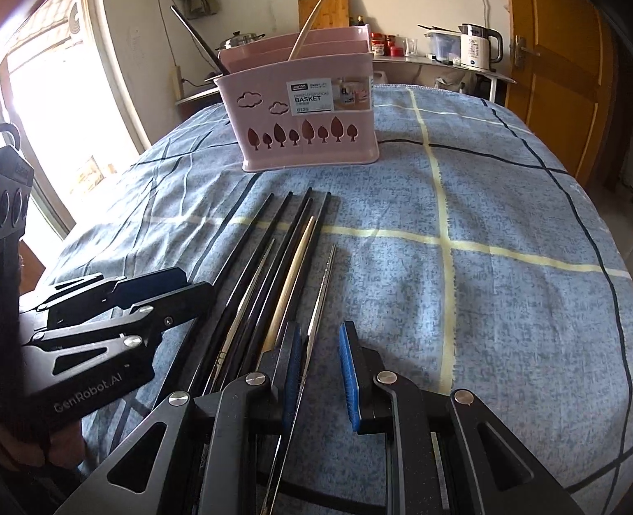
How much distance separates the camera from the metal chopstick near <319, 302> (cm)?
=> Estimated at 13.9 cm.
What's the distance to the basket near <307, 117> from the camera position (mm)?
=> Roughly 209 mm.
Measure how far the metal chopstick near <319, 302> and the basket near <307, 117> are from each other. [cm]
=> Around 16.9 cm, point to point.
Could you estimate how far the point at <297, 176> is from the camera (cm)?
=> 22.8 cm from the camera.
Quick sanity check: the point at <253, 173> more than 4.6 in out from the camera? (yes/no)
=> yes
